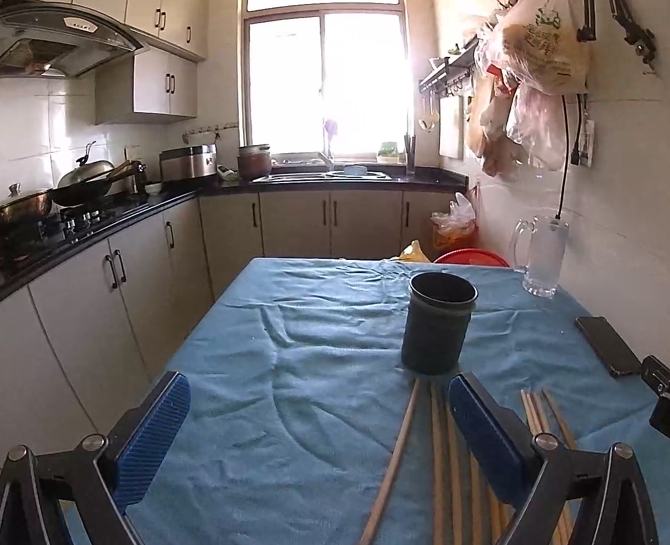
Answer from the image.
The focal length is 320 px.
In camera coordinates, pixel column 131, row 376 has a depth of 39.6 in.
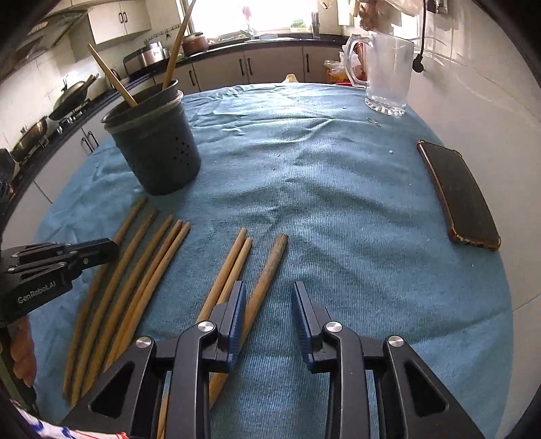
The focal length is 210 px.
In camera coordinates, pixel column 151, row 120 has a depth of 5.3 in.
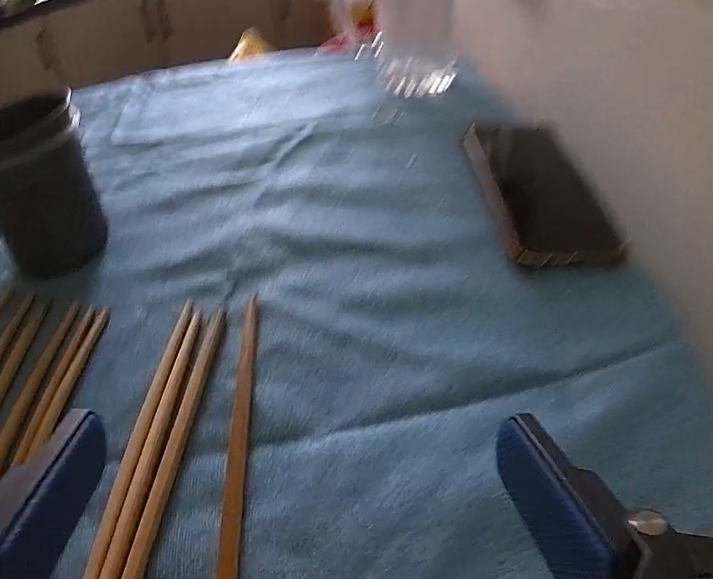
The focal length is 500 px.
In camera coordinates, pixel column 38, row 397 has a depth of 8.4 in.
